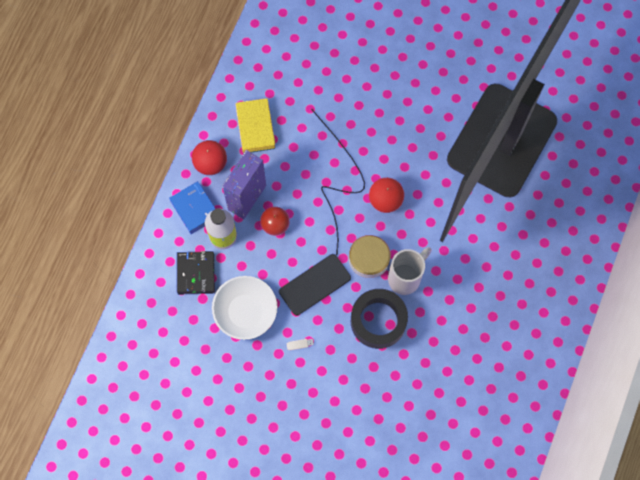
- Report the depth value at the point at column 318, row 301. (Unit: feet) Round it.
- 8 feet or so.
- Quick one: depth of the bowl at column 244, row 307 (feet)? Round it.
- That's 8 feet.
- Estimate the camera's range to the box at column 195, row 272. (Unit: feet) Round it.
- That's 8 feet.
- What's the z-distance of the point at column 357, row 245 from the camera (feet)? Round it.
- Around 8 feet.
